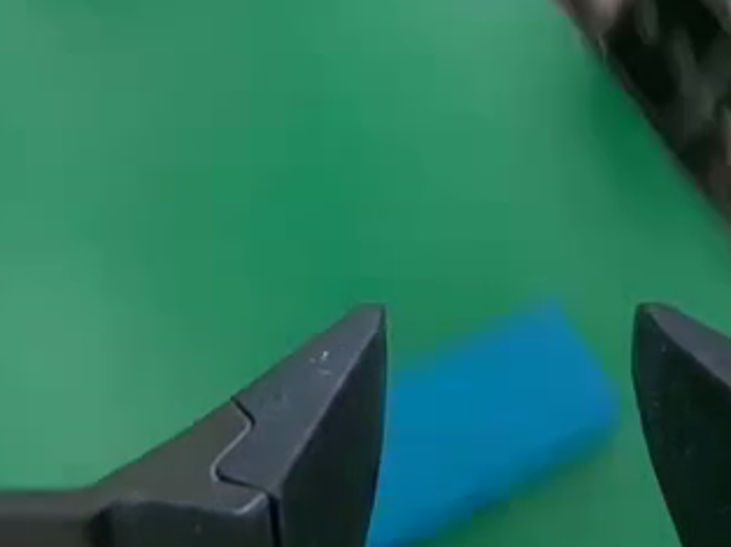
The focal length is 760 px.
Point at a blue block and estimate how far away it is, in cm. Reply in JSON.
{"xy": [492, 420], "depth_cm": 15.2}
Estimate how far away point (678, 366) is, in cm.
9.0
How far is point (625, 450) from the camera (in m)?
0.167
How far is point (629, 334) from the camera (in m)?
0.183
